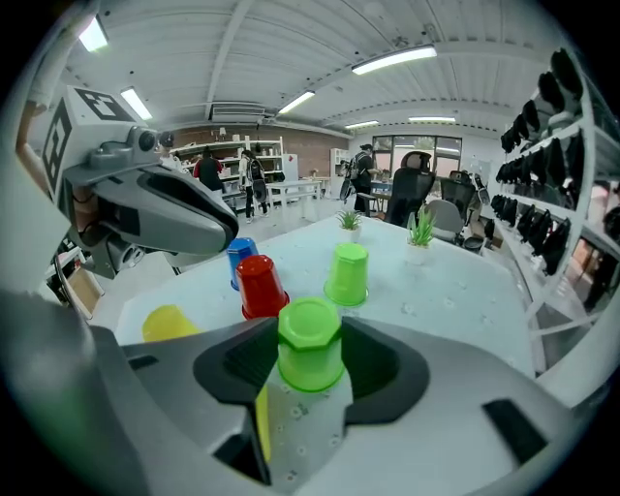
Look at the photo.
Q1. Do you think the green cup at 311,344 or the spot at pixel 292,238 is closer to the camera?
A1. the green cup at 311,344

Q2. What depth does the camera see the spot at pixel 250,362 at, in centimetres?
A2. 6 cm

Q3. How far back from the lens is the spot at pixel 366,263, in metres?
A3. 0.19 m

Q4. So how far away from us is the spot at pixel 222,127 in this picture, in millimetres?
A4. 2636 mm

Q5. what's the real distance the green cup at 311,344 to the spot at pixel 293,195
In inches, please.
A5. 99 in

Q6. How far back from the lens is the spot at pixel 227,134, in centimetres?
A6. 299 cm

